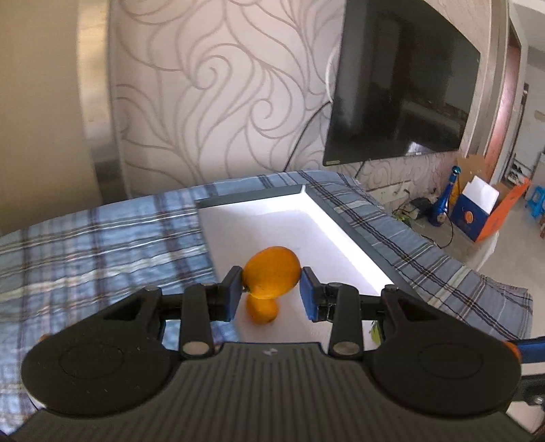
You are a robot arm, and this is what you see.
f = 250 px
1. Do you think the surface at 100,361 or the surface at 196,111 is closer to the camera?
the surface at 100,361
2. Do you think the surface at 81,143 or the surface at 158,381 is closer to the camera?
the surface at 158,381
3. Do you think the surface at 159,26 or the surface at 367,69 is closer to the camera?
the surface at 159,26
4. How far off is the surface at 262,52 from whoever took this picture?
45.9 cm
5. I want to know how far the surface at 81,143 is from the surface at 367,69.
61.5 cm
